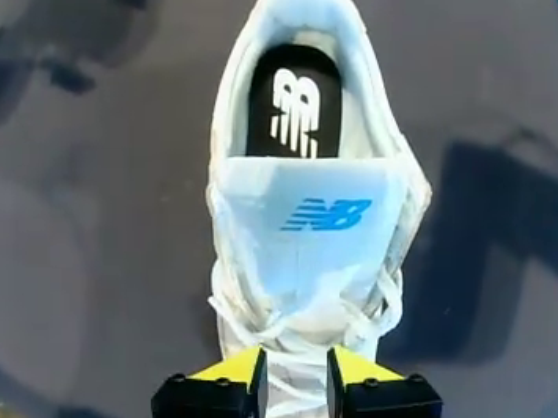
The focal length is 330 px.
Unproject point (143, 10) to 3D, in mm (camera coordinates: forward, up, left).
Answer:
(253, 188, 129)

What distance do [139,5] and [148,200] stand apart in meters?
0.192

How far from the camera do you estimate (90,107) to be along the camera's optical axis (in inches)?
9.79

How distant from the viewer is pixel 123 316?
0.779 ft

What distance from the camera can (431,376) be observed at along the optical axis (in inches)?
8.98

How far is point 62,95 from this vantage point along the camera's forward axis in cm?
25.1

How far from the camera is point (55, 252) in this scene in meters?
0.242

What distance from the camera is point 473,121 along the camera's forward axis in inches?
9.43

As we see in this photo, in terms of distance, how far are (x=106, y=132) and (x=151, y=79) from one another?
0.191 feet

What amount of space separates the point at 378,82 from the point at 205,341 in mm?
213

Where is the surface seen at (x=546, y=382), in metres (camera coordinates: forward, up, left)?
(0.222, -0.177, -0.274)

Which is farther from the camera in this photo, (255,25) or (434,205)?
(434,205)

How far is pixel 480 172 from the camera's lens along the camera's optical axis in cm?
23.7

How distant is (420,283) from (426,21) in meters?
0.233

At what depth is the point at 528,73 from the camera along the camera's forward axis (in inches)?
9.48

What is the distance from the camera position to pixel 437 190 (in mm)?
237

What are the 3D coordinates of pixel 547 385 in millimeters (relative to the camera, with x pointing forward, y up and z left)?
(221, -181, -278)

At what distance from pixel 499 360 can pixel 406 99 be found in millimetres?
244

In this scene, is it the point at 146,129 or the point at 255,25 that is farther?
the point at 146,129

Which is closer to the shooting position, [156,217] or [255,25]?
[255,25]
